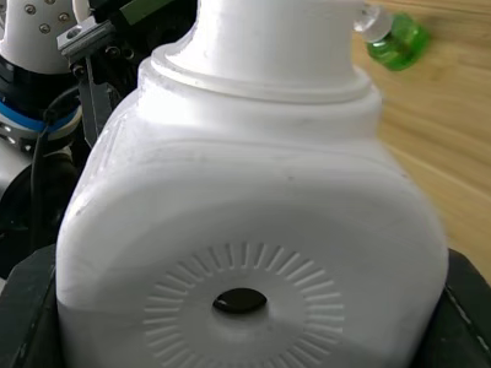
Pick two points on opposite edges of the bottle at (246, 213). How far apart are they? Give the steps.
True size ≈ 5.2 cm
Edges: (75, 193), (444, 236)
Size in the image = √((444 − 75)² + (236 − 193)²) = 371 px
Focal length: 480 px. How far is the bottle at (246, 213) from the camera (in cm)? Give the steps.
Depth = focal length × true size / size in the image = 480 × 5.2 / 371 = 6.7 cm
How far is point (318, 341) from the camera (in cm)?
7.4
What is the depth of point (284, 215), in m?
0.06
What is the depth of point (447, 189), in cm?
37.3
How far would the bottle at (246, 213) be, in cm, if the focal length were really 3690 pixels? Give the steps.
Depth = focal length × true size / size in the image = 3690 × 5.2 / 371 = 51.7 cm
